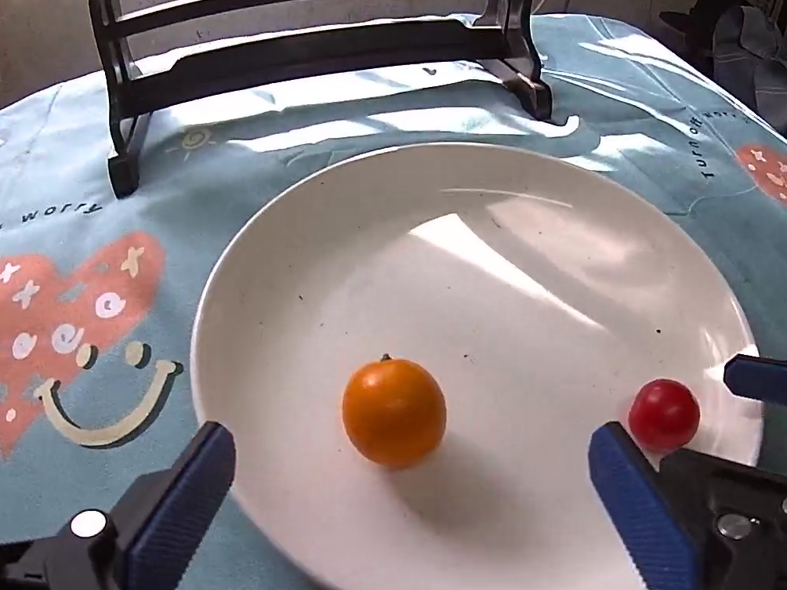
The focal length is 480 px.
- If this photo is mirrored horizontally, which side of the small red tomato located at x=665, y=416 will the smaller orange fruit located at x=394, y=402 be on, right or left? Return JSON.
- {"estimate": "right"}
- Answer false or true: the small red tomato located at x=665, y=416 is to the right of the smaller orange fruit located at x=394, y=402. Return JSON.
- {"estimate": "true"}
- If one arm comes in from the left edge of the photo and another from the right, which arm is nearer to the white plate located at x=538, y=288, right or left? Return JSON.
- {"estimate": "right"}
